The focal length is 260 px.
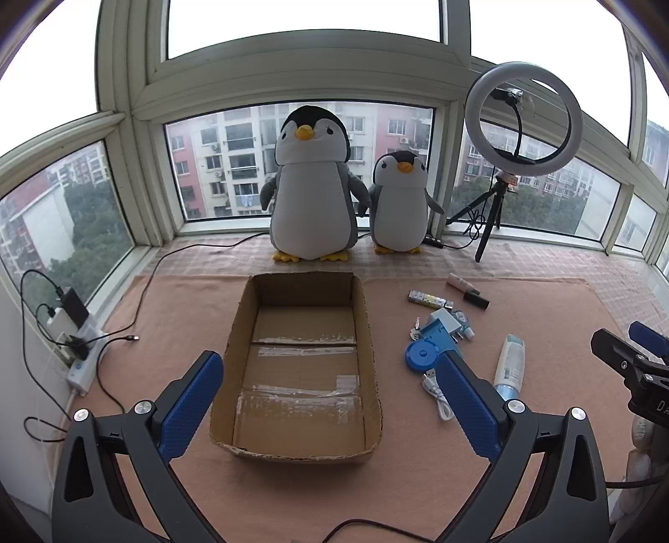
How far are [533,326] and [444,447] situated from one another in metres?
0.282

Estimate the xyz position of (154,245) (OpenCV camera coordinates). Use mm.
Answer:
(-452, -80, 545)

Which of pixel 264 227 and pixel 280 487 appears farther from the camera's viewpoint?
pixel 264 227

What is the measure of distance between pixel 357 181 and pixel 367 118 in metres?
0.152

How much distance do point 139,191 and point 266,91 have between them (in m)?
0.360

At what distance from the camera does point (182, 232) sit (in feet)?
1.900

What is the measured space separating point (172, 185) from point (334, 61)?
0.462 metres

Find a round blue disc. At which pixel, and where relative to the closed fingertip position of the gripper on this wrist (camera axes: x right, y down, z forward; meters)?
(422,355), offset (0.121, 0.068, 0.180)

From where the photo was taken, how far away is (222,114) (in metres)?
0.438

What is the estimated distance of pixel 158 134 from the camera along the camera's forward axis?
417mm

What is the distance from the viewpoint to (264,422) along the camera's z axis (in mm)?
250

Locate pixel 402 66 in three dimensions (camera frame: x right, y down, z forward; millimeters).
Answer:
(120, -353, 312)

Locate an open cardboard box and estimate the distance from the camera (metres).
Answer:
(364, 334), 0.305 metres

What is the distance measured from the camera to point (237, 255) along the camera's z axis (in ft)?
1.701

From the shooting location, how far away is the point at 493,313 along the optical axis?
0.380m

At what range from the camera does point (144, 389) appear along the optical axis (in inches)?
10.55

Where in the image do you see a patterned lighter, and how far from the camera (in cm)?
(430,299), 39.9 cm

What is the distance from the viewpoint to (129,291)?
421 mm

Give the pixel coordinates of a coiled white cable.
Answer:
(435, 390)

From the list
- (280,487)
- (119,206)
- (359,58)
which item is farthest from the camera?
(119,206)

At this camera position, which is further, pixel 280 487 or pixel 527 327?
pixel 527 327
